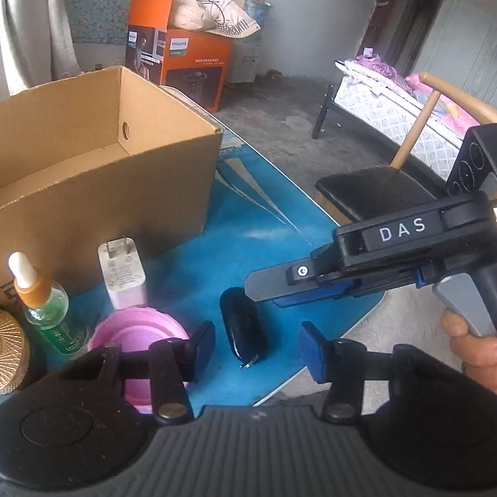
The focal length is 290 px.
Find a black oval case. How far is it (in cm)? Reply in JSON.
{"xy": [244, 329], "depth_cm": 21.6}
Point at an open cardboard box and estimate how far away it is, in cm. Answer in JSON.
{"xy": [83, 161], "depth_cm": 29.7}
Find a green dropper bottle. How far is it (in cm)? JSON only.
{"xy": [43, 302], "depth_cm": 12.5}
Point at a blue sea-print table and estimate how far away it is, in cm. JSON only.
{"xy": [213, 226], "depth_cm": 28.2}
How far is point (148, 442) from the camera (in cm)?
4.9
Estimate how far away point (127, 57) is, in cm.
114.5
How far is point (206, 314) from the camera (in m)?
0.223
